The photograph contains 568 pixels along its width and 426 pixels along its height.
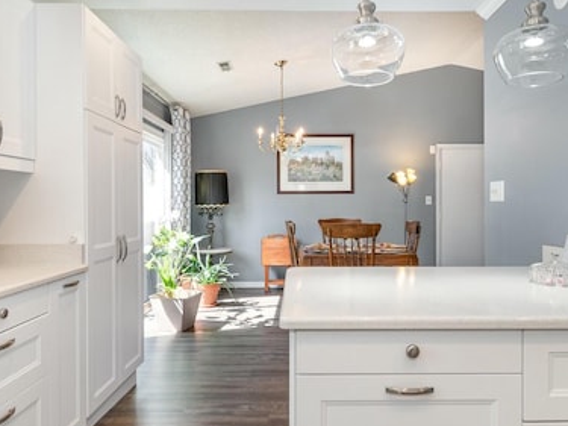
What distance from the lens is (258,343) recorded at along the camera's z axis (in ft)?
12.0

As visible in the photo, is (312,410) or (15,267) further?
(15,267)

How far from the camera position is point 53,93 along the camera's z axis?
7.41 feet

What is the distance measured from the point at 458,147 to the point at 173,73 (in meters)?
3.06

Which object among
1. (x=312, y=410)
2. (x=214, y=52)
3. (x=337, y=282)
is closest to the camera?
(x=312, y=410)

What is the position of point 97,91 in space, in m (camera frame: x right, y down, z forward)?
(-0.95, -0.62, 2.38)

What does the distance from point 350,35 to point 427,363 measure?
1.04m

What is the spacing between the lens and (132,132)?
2.82 m

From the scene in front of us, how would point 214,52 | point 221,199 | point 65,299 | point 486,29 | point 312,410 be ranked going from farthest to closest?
point 221,199 → point 214,52 → point 486,29 → point 65,299 → point 312,410

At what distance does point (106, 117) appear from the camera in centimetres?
248

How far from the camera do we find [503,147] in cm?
250

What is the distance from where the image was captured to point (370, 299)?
1.36m

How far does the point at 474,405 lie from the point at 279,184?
5327 mm

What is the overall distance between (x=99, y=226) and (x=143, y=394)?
1069mm

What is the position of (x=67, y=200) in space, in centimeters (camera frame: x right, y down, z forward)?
(-105, -6, 227)

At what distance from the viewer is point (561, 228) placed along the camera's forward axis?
197 cm

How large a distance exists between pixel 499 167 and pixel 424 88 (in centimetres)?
405

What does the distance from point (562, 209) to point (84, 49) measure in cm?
235

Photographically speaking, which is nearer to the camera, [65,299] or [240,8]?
[65,299]

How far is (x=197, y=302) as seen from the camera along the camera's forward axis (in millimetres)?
4256

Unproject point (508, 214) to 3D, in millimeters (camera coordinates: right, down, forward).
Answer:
(1250, 9, 2462)

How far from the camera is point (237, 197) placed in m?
6.40

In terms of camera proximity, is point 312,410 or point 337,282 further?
point 337,282
